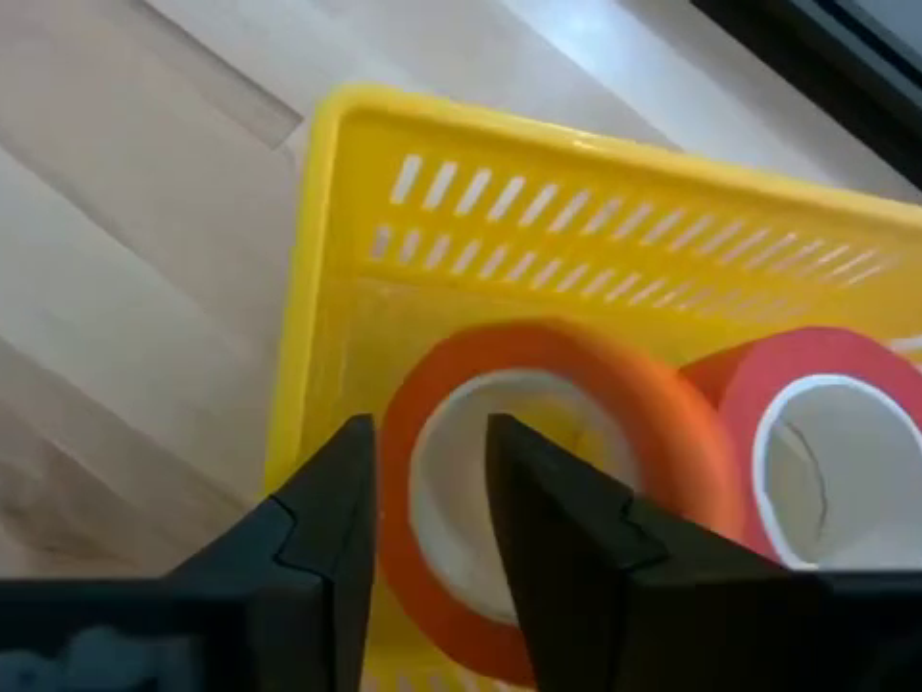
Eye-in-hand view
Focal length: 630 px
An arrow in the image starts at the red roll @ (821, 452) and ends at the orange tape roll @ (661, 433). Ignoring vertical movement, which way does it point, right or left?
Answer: left
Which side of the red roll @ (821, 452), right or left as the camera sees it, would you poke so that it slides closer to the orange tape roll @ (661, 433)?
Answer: right
